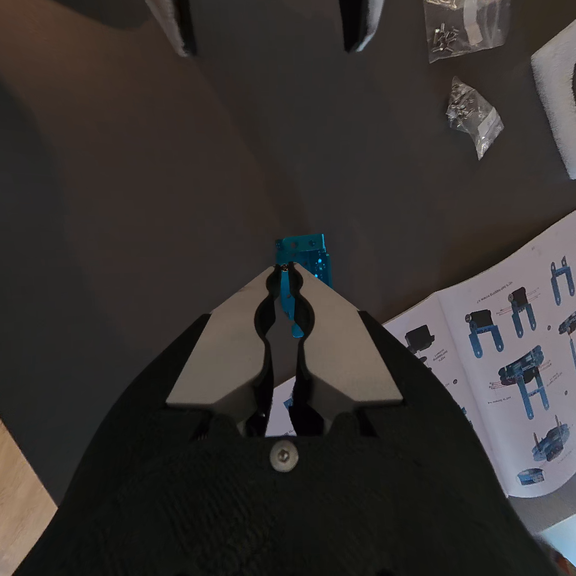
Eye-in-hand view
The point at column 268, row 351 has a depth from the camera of 8.0 cm.
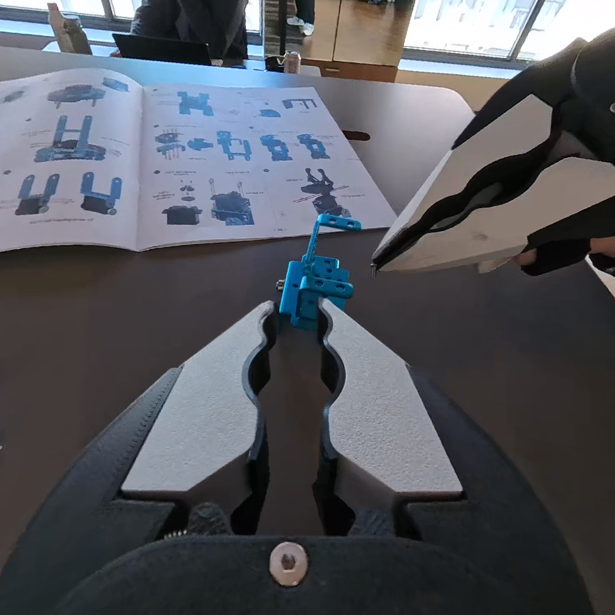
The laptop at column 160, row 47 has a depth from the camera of 120.6 cm.
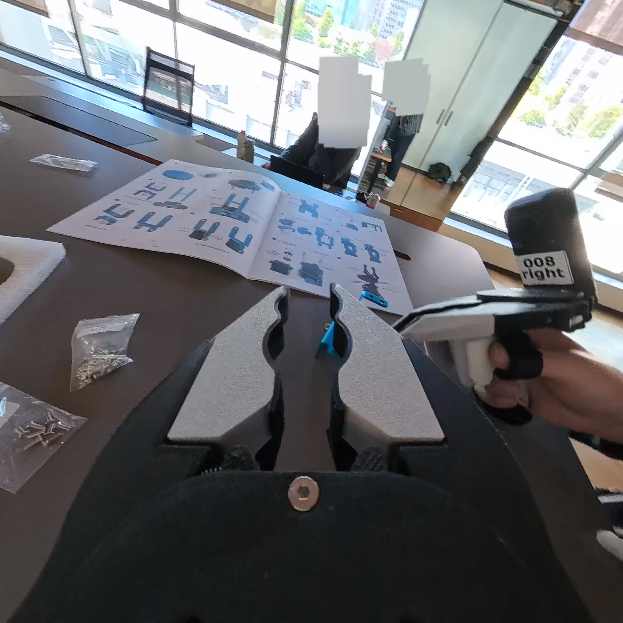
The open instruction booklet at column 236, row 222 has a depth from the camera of 34.9 cm.
